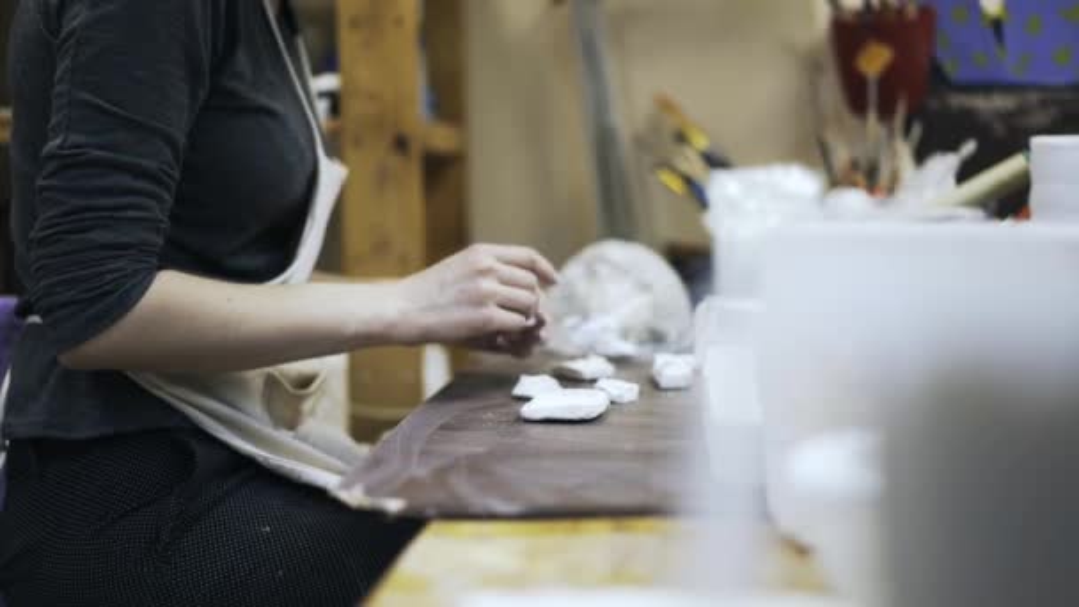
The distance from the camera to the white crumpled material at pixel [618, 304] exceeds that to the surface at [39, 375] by 0.23m.
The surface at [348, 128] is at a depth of 2.10m.
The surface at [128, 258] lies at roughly 1.10m from the camera.
